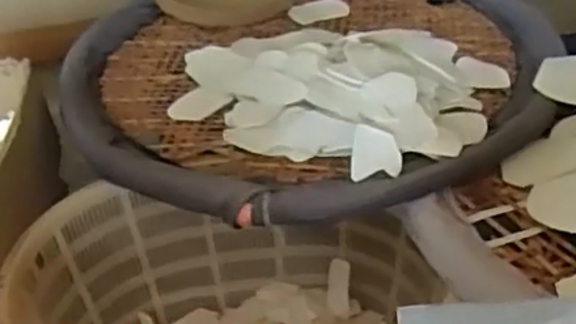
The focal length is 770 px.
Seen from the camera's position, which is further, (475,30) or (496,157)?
(475,30)

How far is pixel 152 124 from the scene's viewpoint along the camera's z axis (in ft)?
4.297

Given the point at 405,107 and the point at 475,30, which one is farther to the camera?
the point at 475,30

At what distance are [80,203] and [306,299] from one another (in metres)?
0.380

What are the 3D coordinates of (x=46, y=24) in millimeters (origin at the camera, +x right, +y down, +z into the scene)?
(-641, -370, 2111)

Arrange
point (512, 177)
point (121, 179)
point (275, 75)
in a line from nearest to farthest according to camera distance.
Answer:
point (512, 177)
point (121, 179)
point (275, 75)

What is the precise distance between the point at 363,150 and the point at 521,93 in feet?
0.972

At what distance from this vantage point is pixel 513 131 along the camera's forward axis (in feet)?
3.735

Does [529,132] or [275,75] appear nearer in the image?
[529,132]

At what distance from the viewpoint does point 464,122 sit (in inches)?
46.45

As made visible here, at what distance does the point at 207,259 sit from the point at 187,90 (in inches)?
12.43

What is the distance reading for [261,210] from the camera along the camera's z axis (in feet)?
3.409

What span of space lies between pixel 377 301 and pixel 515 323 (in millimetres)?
743

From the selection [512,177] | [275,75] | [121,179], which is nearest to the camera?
[512,177]

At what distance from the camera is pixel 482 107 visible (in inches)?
47.30

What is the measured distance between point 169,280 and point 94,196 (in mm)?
179

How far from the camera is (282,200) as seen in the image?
105.8 centimetres

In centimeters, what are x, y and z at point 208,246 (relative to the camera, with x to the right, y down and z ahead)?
(-12.5, 13.4, 125.7)

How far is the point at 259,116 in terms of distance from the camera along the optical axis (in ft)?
4.177

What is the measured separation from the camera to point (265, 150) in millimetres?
1163

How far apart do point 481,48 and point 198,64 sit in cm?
52.0

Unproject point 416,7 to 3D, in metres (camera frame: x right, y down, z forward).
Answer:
(0.269, -0.323, 1.583)

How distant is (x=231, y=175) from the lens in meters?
1.174
